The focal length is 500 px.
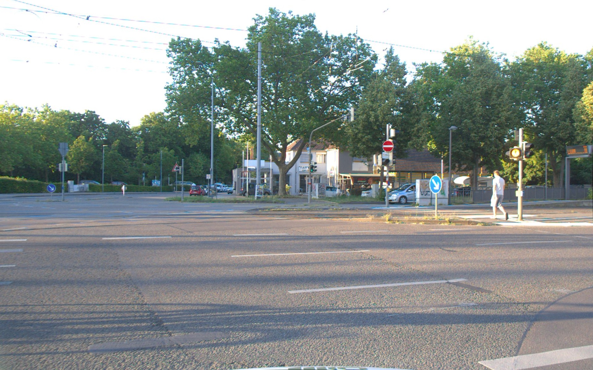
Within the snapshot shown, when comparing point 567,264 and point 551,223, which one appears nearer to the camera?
point 567,264

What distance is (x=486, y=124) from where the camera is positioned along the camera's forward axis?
44.2 meters

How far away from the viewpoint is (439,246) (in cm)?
995

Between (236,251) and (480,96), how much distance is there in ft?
128

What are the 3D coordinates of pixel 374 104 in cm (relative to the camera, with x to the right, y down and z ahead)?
(591, -600, 4016)

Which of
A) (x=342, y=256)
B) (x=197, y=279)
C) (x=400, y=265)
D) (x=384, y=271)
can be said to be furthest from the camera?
(x=342, y=256)

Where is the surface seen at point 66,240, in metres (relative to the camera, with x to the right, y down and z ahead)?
(-4.64, 1.09, 9.84)

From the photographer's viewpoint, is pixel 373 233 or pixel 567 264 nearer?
pixel 567 264

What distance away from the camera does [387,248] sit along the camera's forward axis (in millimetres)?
9761

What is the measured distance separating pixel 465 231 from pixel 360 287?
7.06 meters

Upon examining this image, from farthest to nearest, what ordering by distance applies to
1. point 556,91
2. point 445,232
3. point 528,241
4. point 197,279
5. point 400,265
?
1. point 556,91
2. point 445,232
3. point 528,241
4. point 400,265
5. point 197,279

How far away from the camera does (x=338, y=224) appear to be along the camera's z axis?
13.8 m

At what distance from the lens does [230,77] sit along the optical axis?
43.5 meters

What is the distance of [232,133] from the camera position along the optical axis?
5288 cm

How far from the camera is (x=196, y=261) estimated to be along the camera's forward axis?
781cm

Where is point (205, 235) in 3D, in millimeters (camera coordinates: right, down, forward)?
(-2094, 1125, 10928)

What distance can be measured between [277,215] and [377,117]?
25509 millimetres

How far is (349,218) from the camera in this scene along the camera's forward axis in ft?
51.1

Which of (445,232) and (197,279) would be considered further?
(445,232)

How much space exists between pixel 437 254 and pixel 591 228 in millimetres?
7592

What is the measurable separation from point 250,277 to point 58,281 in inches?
94.6

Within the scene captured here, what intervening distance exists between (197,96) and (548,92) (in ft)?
116

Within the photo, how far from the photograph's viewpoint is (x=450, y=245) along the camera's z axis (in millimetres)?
10289
